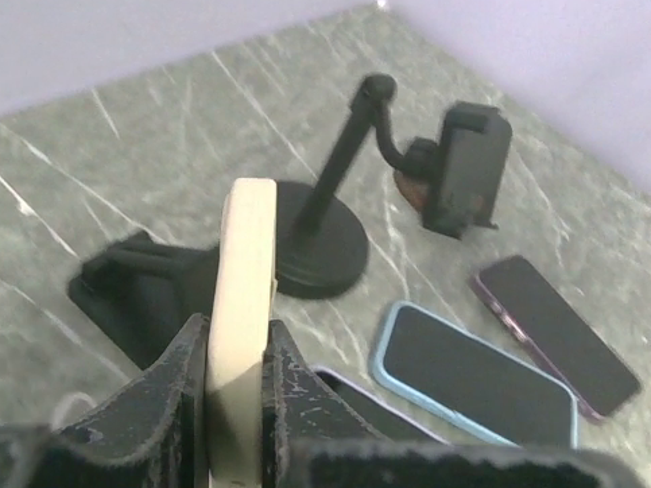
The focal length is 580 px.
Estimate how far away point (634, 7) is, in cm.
66.7
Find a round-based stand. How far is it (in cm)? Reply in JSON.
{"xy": [321, 256], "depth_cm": 43.6}
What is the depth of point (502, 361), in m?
0.427
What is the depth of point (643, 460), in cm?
42.5
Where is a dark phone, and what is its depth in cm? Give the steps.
Position in the image: (568, 348)
Edge pixels: (491, 266), (620, 406)
Apparent span = √((620 - 491)² + (406 - 266)²) = 190 px
Actual span ≈ 14.4 cm
Distance = focal length × actual span / apparent span = 580 × 14.4 / 190 = 44.0 cm
